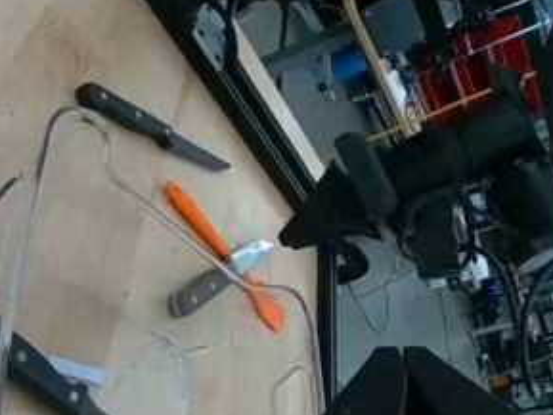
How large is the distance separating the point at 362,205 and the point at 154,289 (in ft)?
0.555

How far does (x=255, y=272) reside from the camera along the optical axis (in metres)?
0.632

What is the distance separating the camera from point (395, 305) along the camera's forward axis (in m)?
4.121

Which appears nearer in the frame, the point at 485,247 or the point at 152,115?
the point at 485,247

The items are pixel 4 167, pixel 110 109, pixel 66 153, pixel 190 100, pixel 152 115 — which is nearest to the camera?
pixel 4 167

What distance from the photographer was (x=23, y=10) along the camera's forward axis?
449 mm

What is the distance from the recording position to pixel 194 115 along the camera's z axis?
630mm

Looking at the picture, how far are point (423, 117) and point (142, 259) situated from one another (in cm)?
254.3

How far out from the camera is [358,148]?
16.08 inches

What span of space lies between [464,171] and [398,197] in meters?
0.051

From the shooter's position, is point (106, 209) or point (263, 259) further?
point (263, 259)

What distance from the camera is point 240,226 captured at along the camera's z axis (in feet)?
2.096

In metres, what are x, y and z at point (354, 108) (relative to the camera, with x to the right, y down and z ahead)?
(0.651, -0.802, 5.056)

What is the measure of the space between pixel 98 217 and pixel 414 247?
0.229 m

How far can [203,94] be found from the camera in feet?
2.199

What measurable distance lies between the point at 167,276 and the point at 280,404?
0.624ft

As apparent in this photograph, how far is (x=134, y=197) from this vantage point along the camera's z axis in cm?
49.1

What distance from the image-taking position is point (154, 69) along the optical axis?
590 mm

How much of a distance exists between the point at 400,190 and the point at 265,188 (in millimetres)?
301

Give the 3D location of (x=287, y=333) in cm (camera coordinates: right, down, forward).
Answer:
(1.3, 13.6, 65.6)

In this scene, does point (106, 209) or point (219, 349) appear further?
point (219, 349)

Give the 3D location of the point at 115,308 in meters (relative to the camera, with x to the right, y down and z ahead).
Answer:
(-0.108, 0.070, 0.425)

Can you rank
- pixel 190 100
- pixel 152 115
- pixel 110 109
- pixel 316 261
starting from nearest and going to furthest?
pixel 110 109 < pixel 152 115 < pixel 190 100 < pixel 316 261
